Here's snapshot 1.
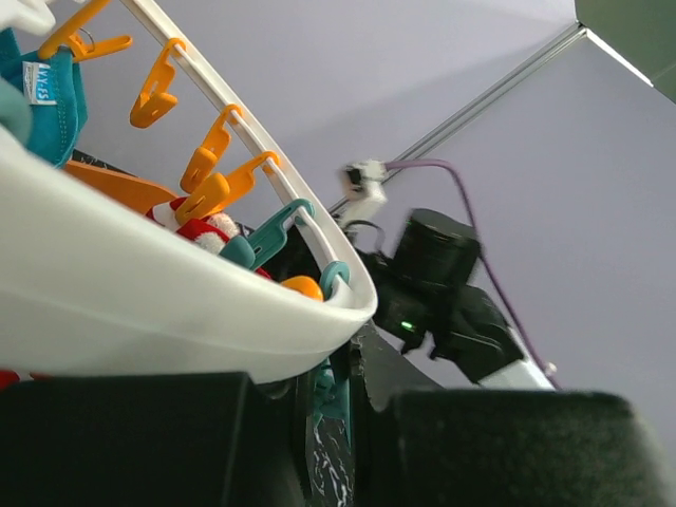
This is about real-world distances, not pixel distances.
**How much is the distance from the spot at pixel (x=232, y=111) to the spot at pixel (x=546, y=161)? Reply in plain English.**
Straight-line distance, the spot at pixel (x=232, y=111) to the spot at pixel (x=546, y=161): 0.923m.

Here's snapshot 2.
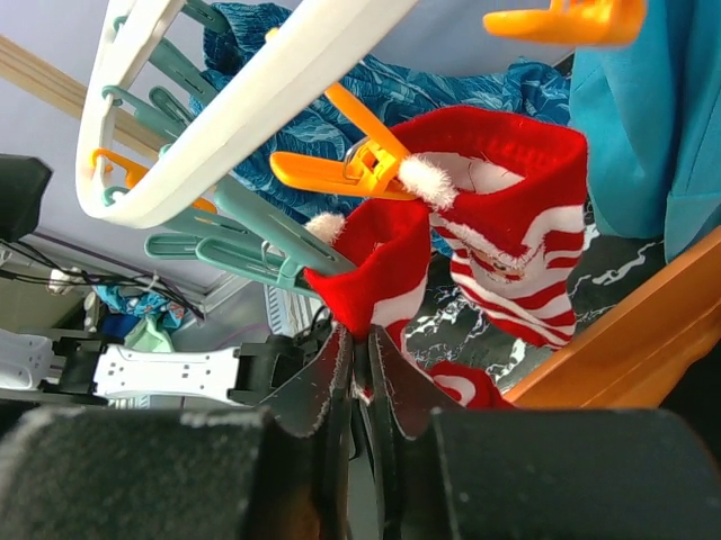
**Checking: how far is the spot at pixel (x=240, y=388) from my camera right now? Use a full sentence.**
From the viewpoint of this photo, the spot at pixel (x=240, y=388) is 0.500m away.

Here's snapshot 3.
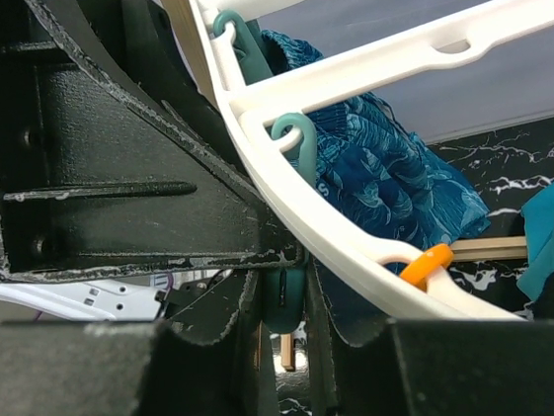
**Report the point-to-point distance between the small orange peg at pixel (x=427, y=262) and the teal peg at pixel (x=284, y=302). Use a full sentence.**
The 3D distance between the small orange peg at pixel (x=427, y=262) and the teal peg at pixel (x=284, y=302) comes to 0.049m.

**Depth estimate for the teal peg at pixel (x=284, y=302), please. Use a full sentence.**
In camera coordinates, the teal peg at pixel (x=284, y=302) has a depth of 0.122m.

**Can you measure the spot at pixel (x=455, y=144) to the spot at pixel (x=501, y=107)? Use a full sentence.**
The direct distance between the spot at pixel (x=455, y=144) and the spot at pixel (x=501, y=107) works out to 0.100m.

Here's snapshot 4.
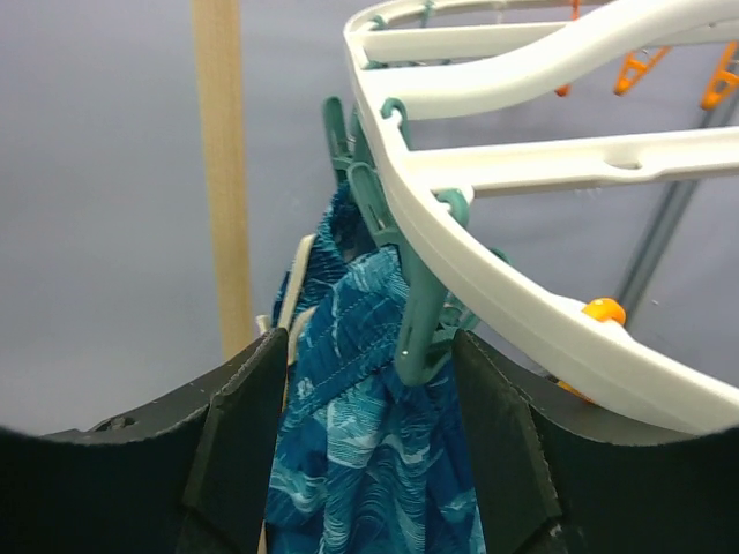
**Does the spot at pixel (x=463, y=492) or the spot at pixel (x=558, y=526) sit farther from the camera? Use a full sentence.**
In terms of distance to the camera, between the spot at pixel (x=463, y=492) and the spot at pixel (x=558, y=526) the larger belongs to the spot at pixel (x=463, y=492).

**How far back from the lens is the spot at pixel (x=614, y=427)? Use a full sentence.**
The range from the camera to the spot at pixel (x=614, y=427) is 0.071m.

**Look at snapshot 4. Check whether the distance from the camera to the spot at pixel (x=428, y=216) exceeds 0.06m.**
yes

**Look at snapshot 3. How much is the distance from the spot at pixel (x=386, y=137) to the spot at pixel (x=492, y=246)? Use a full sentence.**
The estimated distance from the spot at pixel (x=492, y=246) to the spot at pixel (x=386, y=137) is 0.275m.

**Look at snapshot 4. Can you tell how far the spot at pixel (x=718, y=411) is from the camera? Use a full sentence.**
The camera is separated from the spot at pixel (x=718, y=411) by 0.075m.

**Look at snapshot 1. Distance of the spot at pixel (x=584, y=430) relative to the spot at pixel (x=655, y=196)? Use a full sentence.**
In the real scene, the spot at pixel (x=655, y=196) and the spot at pixel (x=584, y=430) are separated by 1.038m, point to point.

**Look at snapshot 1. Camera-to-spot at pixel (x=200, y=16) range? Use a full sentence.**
From where the picture was taken, the spot at pixel (x=200, y=16) is about 0.646m away.

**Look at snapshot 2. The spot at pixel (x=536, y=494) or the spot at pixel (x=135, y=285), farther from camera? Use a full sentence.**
Checking the spot at pixel (x=536, y=494) against the spot at pixel (x=135, y=285), the farther from the camera turns out to be the spot at pixel (x=135, y=285).

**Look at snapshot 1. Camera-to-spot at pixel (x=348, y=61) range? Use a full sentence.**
The distance between the camera and the spot at pixel (x=348, y=61) comes out to 0.818m.

